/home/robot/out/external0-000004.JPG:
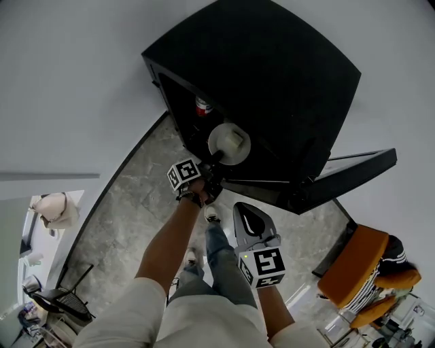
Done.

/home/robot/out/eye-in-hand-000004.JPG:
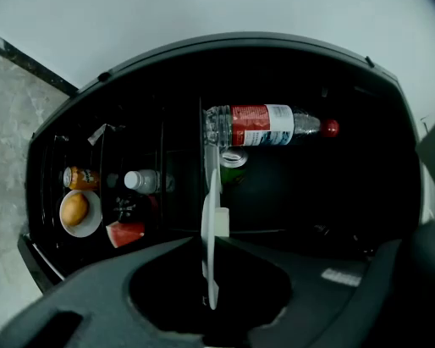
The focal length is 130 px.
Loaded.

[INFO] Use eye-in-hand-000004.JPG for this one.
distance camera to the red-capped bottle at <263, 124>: 17.1 cm.
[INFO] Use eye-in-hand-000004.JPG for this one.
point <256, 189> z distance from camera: 39.9 cm.
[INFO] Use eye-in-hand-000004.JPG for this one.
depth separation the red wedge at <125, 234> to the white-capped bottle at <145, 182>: 6.8 cm.
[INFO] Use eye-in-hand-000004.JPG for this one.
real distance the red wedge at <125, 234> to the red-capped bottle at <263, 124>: 31.7 cm.
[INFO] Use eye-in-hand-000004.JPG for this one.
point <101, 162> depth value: 20.0 cm.
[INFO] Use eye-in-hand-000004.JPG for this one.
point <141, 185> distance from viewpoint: 26.1 cm.
